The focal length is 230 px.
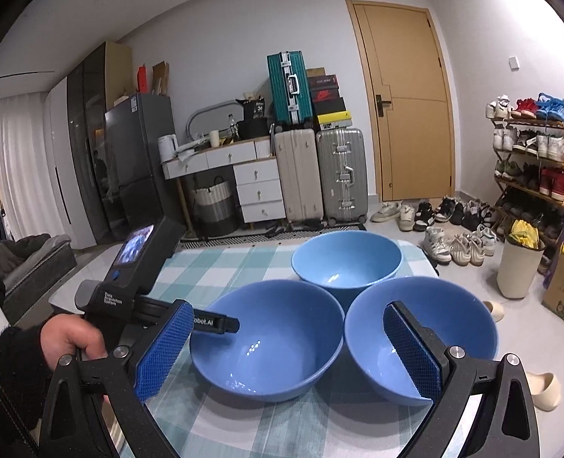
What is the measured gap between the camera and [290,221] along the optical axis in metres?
1.835

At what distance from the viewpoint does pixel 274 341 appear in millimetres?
282

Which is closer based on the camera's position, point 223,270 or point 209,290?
point 209,290

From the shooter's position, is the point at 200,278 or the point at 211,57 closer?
the point at 200,278

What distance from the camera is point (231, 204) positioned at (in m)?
1.954

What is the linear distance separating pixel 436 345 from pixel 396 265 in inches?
10.23

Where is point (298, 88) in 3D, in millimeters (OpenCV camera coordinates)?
(113, -1030, 1474)

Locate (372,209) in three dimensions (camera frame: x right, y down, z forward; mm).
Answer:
(796, -181, 1946)

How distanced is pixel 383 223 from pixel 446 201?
679 mm

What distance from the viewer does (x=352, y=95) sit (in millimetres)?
1811

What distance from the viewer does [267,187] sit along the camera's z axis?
1.758 metres

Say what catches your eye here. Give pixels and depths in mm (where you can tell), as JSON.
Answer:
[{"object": "bin", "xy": [520, 264]}, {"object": "door", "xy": [407, 109], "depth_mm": 1774}]

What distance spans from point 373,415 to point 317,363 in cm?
9.4

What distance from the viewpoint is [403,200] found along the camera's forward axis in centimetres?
210.5

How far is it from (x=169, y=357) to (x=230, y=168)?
2.273m

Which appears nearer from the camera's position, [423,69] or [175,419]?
[175,419]

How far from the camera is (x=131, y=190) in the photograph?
184.5 centimetres

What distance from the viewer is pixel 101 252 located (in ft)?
6.355
